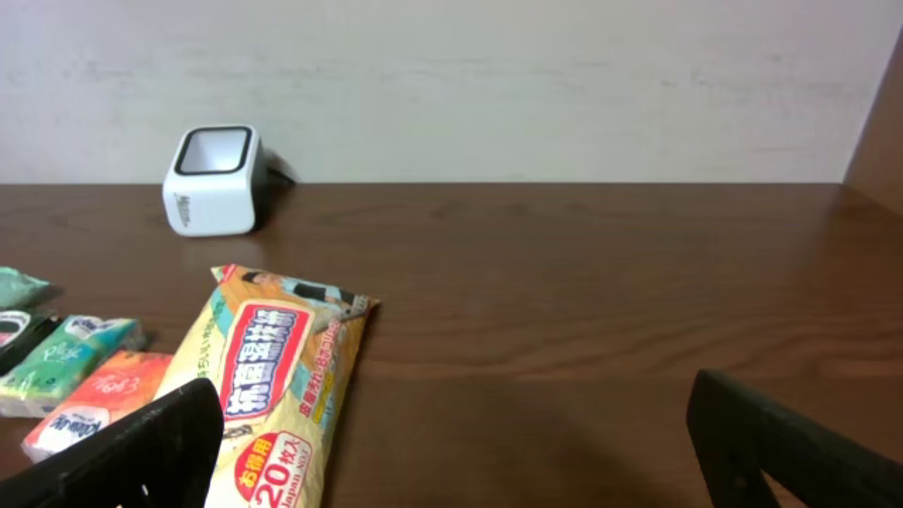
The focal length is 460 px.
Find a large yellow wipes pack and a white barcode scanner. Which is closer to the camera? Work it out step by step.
Large yellow wipes pack: pixel (271, 343), depth: about 27.4 cm
White barcode scanner: pixel (215, 184), depth: about 46.3 cm
Comparison: 27.4 < 46.3
Answer: large yellow wipes pack
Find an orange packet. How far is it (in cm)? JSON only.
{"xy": [117, 388], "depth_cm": 27.4}
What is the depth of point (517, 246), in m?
0.472
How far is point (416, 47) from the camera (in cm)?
52.8
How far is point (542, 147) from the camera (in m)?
0.590
